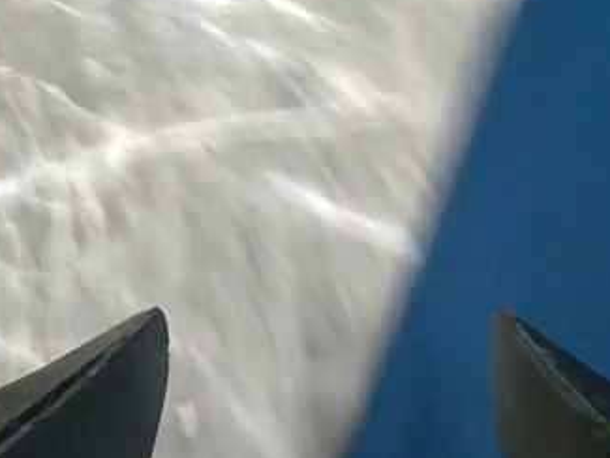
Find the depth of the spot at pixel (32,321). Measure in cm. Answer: 24.3 cm or so.
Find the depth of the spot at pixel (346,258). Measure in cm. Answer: 22.6 cm or so.
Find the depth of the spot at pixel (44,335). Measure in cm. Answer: 24.3 cm or so.
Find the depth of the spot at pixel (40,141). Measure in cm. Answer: 23.1 cm or so.
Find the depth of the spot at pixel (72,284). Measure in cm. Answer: 23.9 cm or so.
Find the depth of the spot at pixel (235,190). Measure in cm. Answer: 22.7 cm or so.
